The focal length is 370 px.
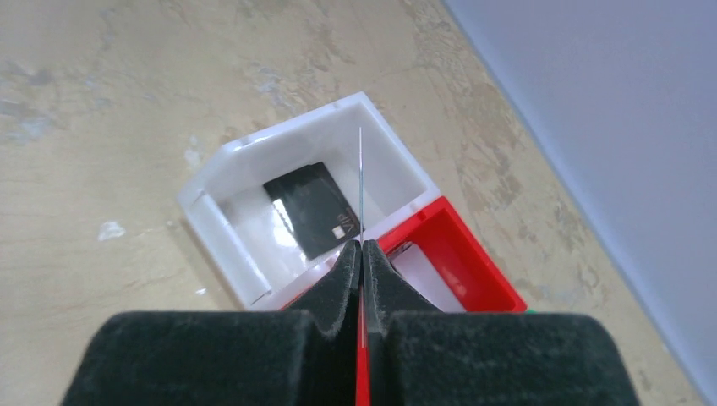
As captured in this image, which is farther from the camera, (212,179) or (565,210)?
(565,210)

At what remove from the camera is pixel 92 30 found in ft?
1.15

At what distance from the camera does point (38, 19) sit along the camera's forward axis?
334mm

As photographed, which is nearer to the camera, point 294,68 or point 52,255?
point 52,255

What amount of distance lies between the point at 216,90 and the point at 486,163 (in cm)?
33.3

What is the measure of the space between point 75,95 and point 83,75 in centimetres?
2.3

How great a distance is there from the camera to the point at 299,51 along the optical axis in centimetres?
43.6

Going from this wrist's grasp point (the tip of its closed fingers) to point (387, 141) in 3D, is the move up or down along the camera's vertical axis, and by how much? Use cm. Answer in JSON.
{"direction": "up", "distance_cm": 7.5}

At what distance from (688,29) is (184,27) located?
1.775ft

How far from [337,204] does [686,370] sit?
0.49 metres

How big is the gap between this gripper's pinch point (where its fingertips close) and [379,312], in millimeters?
74

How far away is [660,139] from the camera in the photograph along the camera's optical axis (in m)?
0.44

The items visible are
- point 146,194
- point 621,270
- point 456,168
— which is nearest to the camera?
point 146,194

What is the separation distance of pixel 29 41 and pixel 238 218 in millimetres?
243

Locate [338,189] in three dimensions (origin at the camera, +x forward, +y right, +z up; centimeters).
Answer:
(37.3, -2.7, 2.0)

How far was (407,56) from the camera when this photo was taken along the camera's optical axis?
0.51m

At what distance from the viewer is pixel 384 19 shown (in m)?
0.52

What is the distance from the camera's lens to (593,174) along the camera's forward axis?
0.52 metres

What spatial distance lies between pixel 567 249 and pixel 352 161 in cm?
30.6

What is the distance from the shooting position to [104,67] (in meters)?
0.34

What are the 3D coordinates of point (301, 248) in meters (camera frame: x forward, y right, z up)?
(0.336, -0.059, -0.036)

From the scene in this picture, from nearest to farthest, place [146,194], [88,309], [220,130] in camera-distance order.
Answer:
1. [88,309]
2. [146,194]
3. [220,130]

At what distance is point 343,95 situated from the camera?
43.4 centimetres

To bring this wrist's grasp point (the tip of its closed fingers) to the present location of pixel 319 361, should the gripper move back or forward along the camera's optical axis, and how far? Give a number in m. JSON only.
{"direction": "back", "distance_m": 0.107}

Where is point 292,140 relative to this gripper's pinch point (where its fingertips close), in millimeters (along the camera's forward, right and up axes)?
(160, -59, 73)

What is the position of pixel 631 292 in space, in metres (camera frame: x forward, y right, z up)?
(0.483, 0.353, -0.110)

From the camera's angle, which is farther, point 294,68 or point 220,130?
point 294,68
